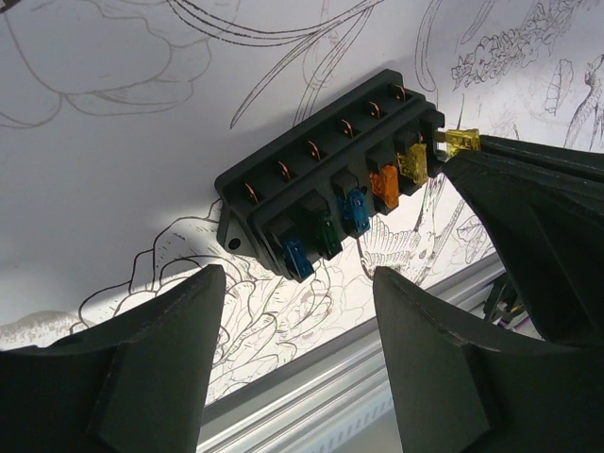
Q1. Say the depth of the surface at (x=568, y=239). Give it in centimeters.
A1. 12.2 cm

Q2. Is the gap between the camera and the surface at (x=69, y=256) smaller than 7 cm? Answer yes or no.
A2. no

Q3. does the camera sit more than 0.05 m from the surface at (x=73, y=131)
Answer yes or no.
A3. yes

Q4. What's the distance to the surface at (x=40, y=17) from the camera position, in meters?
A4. 0.090 m

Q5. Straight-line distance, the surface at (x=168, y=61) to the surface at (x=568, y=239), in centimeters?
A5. 14.1 cm

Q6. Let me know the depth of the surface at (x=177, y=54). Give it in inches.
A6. 4.4 in

